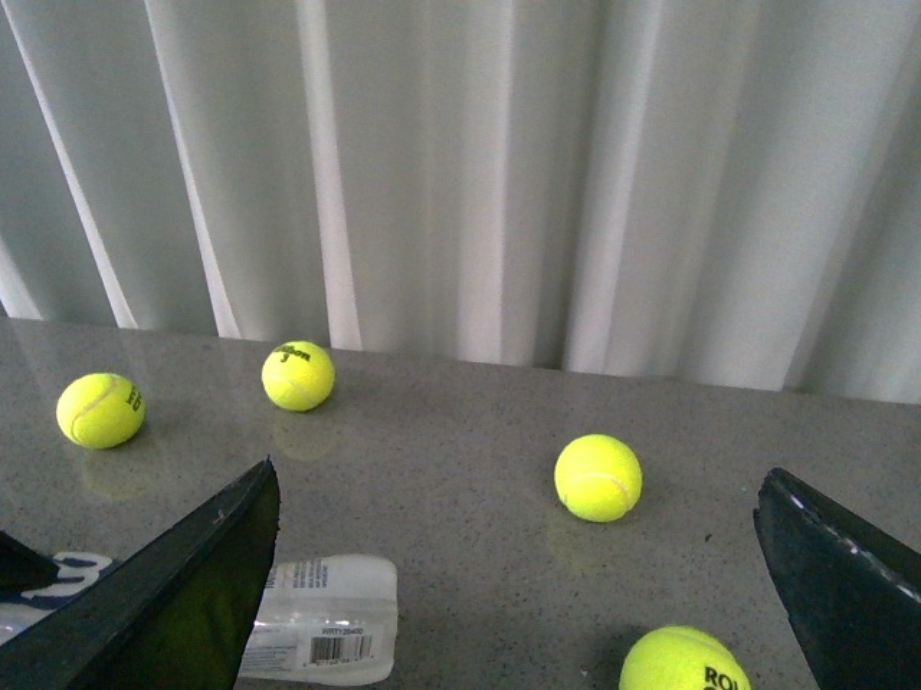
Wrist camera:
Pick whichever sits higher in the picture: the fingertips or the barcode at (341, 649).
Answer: the fingertips
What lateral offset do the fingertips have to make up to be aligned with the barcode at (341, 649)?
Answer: left 2.8in
